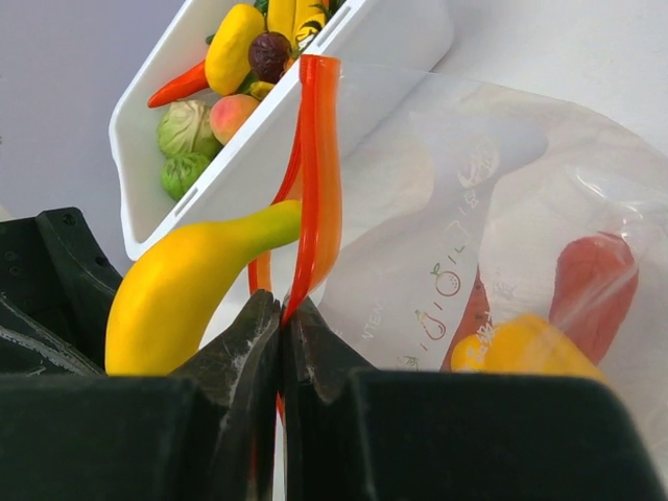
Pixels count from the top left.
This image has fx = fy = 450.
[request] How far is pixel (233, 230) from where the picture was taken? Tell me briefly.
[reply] It's 0.157 m away.
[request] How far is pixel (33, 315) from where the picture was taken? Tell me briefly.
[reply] It's 0.212 m away.
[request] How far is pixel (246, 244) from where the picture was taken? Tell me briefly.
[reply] It's 0.156 m away.
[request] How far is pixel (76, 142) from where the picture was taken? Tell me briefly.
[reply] It's 0.640 m away.
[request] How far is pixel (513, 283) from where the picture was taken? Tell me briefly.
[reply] It's 0.324 m away.
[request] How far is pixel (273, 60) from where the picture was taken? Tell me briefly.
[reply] It's 0.511 m away.
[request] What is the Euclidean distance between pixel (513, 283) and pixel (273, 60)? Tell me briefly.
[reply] approx 0.362 m
